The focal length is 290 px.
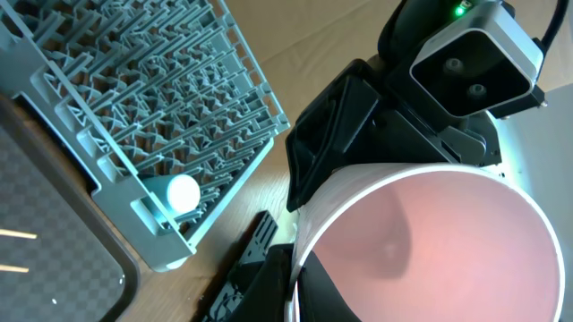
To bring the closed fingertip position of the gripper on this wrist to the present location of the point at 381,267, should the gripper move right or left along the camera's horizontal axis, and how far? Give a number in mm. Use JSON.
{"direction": "right", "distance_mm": 47}

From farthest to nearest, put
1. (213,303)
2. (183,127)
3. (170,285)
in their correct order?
(183,127), (213,303), (170,285)

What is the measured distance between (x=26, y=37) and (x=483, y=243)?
1.479 ft

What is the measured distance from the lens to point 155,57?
57.0cm

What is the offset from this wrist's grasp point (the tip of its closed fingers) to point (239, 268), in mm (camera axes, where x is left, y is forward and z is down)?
(98, 489, 182)

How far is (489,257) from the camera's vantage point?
12.0 cm

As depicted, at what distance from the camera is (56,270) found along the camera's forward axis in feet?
1.161

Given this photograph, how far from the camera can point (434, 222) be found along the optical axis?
13.0 cm

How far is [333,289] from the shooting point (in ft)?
0.213

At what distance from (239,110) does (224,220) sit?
297 mm

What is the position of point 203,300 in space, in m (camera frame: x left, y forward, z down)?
(0.154, 0.525, 0.252)

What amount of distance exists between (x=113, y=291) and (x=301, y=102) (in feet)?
2.360

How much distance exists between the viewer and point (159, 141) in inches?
20.55

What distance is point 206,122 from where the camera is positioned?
2.097 feet

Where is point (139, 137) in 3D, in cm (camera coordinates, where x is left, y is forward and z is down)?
(25.8, 49.9, -4.2)

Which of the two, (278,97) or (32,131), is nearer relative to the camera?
(32,131)

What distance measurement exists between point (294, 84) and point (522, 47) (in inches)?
32.58

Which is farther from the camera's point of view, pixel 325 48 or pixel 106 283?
pixel 325 48

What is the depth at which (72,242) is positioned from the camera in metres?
0.375

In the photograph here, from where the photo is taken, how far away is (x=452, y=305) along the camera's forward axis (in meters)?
0.126

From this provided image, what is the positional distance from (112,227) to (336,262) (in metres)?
0.408

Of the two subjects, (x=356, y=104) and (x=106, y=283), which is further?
(x=106, y=283)

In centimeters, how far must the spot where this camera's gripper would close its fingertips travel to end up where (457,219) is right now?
7.8

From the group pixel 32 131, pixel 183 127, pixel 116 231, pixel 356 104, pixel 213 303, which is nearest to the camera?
pixel 356 104

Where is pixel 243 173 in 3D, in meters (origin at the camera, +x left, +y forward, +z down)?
(0.106, 0.689, 0.027)

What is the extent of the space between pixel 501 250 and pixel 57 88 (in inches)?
17.51

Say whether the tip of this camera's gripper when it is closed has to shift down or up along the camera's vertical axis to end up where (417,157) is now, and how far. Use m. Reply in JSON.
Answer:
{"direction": "up", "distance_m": 0.036}
